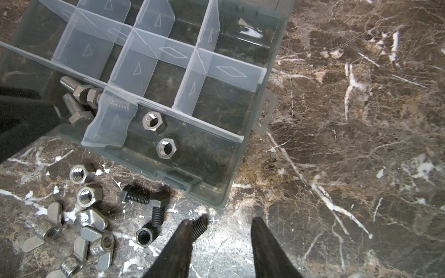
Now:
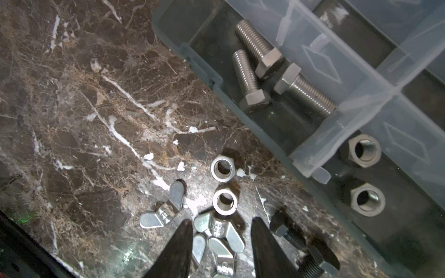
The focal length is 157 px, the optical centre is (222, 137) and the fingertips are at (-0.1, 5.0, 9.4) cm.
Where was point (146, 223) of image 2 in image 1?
[28, 247]
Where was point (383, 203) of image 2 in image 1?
[174, 146]
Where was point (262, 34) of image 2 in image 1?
[80, 79]
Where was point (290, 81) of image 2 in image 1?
[92, 99]
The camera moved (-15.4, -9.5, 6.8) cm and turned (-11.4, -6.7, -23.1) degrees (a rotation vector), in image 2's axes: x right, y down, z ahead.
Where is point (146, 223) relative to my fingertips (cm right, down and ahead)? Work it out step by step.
Same point in image 1: (28, 247)
Lens distortion: small
Corrected for the turn = (28, 247) rotated by (11.4, 6.7, 23.1) degrees = (62, 133)
Disparity in y = 133 - 223 = -90 px
Pixels from centre = 133 - 137 = -4 px
Depth = (focal length * move down - pixels from centre * move ahead) / disparity = (157 * (-9.5) - (-4) * 6.8) / (-90) = (-1491.5 - (-27.2)) / (-90) = -1464.3 / (-90) = 16.3 cm
Right of the camera: about -7.9 cm
Down from the camera: about 8.4 cm
From the fingertips = (right, down, depth) - fingertips = (-7.9, 8.4, 16.3) - (-0.1, 5.0, 9.4) = (-7.8, 3.4, 6.9) cm
Would the fingertips close on that exact spot? no
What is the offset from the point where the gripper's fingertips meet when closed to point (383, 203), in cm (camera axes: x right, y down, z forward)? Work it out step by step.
Same point in image 1: (174, 146)
Lens distortion: small
Corrected for the turn = (174, 146) rotated by (11.4, 6.7, 23.1) degrees = (199, 100)
Disparity in x = 199 - 383 = -184 px
Pixels from centre = 199 - 222 = -23 px
Depth = (focal length * move right - pixels from centre * move ahead) / disparity = (157 * (-15.4) - (-23) * 6.8) / (-184) = (-2417.8 - (-156.4)) / (-184) = -2261.4 / (-184) = 12.3 cm
Right of the camera: about 12.7 cm
Down from the camera: about 4.9 cm
From the fingertips = (right, down, depth) - fingertips = (12.7, 4.9, 12.3) - (-0.1, 5.0, 9.4) = (12.8, -0.1, 2.9) cm
Would the fingertips close on that exact spot? no
